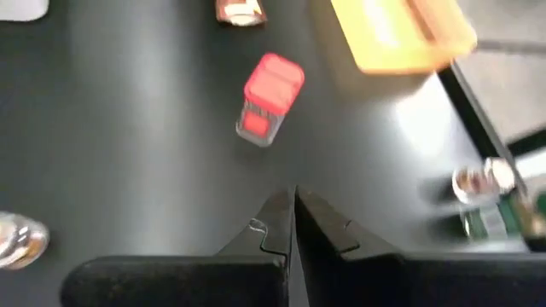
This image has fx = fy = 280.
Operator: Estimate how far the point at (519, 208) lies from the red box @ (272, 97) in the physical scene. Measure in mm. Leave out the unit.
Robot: 293
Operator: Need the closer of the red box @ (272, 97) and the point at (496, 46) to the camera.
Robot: red box @ (272, 97)
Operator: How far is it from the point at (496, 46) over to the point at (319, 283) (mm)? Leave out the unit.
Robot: 2708
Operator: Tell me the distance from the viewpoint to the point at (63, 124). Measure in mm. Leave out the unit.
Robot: 300
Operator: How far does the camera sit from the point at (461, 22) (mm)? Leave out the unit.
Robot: 438
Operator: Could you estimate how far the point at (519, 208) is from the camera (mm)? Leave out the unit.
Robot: 299
